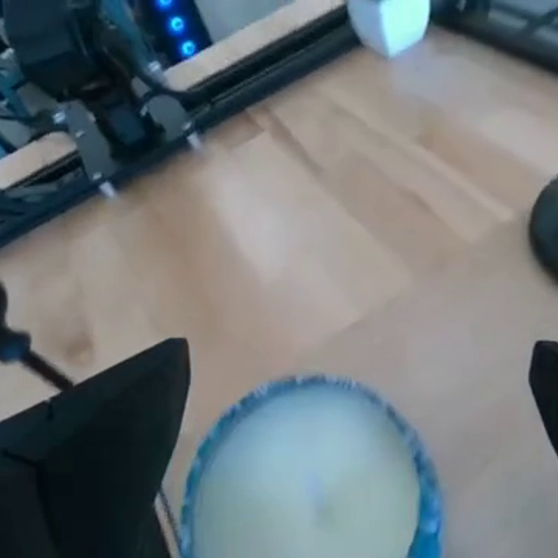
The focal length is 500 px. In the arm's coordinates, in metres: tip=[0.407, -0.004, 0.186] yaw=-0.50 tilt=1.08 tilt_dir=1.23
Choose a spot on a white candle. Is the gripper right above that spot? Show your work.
White candle: pixel (309, 473)
Going straight down, the gripper lands at: (385, 403)
Error right in the picture: about -0.020 m
Error up in the picture: about -0.015 m
Picture right, in the arm's axes = (cos(yaw), sin(yaw)) = (cos(-0.50), sin(-0.50)) = (0.878, -0.479)
Picture up, in the arm's axes = (-sin(yaw), cos(yaw)) = (0.479, 0.878)
Move = error right * picture right + error up * picture up = -0.020 * (0.878, -0.479) + (-0.015) * (0.479, 0.878) = (-0.025, -0.004) m
Target = tip + move = (0.407, -0.004) + (-0.025, -0.004) = (0.382, -0.008) m
Length of the move = sqrt((-0.025)^2 + (-0.004)^2) = 0.025 m
Lined up (within 0.02 m)? 0.025 >= 0.02, so no
